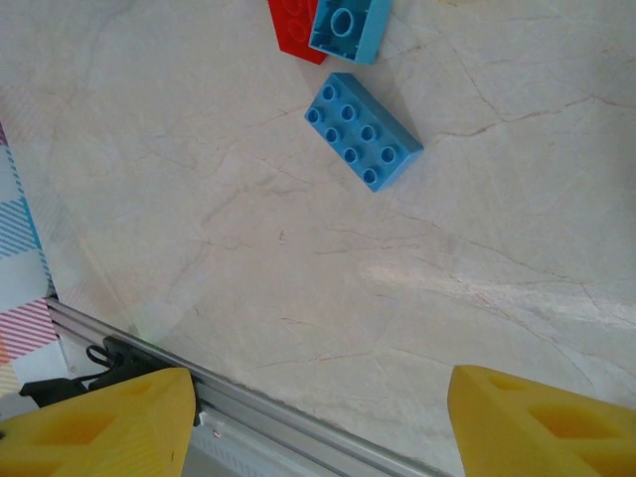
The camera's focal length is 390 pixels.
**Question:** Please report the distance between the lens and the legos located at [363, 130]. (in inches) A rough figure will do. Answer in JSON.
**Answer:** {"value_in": 8}

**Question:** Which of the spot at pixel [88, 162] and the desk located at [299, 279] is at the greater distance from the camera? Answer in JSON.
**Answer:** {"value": "spot at pixel [88, 162]"}

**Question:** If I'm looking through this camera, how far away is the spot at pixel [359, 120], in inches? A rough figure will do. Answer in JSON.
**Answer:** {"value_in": 8}

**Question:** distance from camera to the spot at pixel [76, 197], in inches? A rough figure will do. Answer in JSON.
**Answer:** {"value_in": 19}

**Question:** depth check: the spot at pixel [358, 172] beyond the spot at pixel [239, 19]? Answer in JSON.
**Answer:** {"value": false}

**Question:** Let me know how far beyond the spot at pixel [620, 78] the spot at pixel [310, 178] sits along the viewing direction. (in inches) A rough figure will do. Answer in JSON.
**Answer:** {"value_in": 4}

